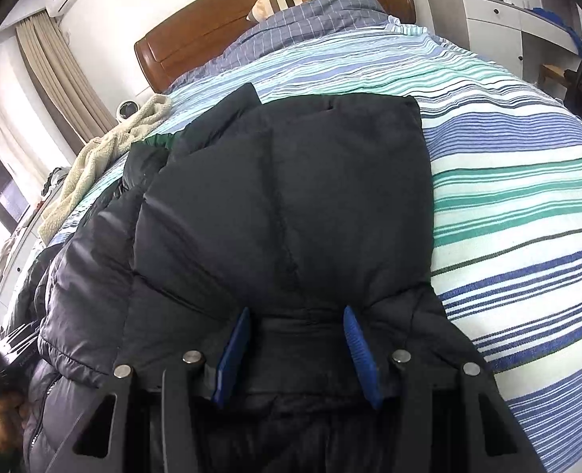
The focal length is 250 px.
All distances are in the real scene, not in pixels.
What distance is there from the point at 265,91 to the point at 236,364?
467 millimetres

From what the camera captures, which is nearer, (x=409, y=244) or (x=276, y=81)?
(x=409, y=244)

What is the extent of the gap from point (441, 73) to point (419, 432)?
0.36m

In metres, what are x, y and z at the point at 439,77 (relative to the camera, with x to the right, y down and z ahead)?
(0.184, -0.201, 0.216)

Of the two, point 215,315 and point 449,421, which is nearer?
point 449,421

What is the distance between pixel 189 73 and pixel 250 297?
1.71 meters

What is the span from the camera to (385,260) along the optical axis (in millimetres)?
106

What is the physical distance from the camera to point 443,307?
91mm

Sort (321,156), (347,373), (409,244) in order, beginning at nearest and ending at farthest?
(347,373) < (409,244) < (321,156)

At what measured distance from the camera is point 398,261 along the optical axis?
10.5cm

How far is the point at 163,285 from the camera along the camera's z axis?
124mm

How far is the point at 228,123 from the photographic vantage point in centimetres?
23.5

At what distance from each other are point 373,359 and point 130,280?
0.14 metres

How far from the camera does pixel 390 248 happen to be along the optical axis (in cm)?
10.7

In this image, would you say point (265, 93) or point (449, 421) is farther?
point (265, 93)

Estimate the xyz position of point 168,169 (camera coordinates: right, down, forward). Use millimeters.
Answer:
(-93, -51, 164)

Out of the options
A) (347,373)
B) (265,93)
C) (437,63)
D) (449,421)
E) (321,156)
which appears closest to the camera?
(449,421)

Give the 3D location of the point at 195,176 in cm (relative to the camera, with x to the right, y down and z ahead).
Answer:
(-6.2, -3.9, 14.9)

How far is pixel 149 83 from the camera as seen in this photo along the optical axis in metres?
1.33

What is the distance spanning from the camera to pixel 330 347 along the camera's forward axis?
97 mm

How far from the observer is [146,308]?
118 millimetres

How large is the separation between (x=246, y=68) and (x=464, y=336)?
1.00 metres

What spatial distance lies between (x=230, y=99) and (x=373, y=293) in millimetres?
269
